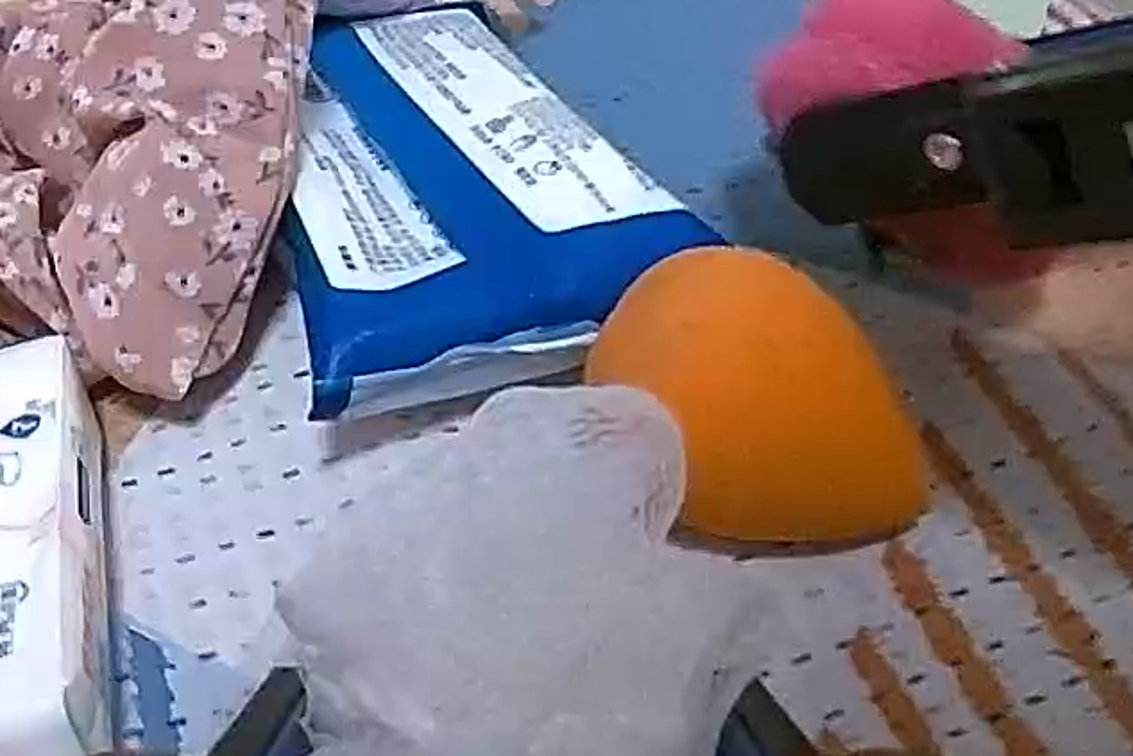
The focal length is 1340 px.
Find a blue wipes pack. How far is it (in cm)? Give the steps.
Location: (469, 224)
Edges: (286, 230), (641, 172)
Span in pixels = √((641 − 286)² + (230 − 172)²) = 360 px
Physical span ≈ 6.2 cm
Depth = focal length × physical span / span in pixels = 1340 × 6.2 / 360 = 23.1 cm
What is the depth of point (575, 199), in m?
0.225
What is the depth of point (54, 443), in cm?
19.6
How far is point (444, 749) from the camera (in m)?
0.127
